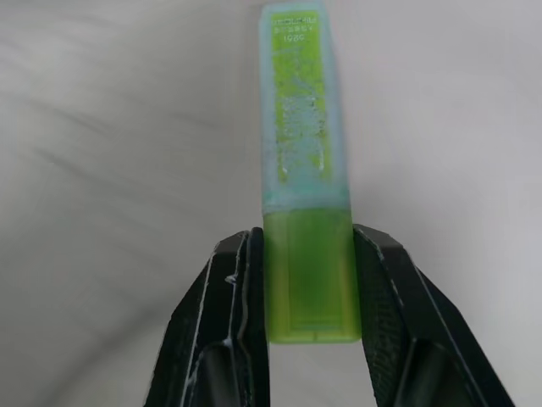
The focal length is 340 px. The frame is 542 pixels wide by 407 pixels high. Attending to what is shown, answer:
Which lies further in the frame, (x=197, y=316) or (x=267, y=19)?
(x=267, y=19)

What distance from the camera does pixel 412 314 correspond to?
6.1 centimetres

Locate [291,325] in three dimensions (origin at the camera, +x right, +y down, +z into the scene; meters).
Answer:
(0.006, 0.030, 0.083)

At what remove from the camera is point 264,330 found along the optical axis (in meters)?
0.065

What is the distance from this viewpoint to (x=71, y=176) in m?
0.120

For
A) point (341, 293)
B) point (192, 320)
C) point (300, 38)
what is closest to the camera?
point (192, 320)

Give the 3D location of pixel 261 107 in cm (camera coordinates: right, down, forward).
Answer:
(-0.2, -3.0, 10.1)

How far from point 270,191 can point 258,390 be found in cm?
4.9

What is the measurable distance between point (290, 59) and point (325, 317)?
7.7 centimetres

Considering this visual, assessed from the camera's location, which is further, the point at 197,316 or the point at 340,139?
the point at 340,139

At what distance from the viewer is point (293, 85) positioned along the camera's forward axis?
10.1 centimetres

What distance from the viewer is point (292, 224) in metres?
0.089

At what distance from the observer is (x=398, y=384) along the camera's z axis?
0.062 meters

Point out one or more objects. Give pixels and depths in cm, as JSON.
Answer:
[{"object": "lime-green highlighter", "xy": [301, 128], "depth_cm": 9.7}]

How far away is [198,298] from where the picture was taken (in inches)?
2.54

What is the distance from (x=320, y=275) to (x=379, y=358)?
23 mm

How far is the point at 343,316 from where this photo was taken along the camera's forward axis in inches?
3.24

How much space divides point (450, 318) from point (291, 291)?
36 mm
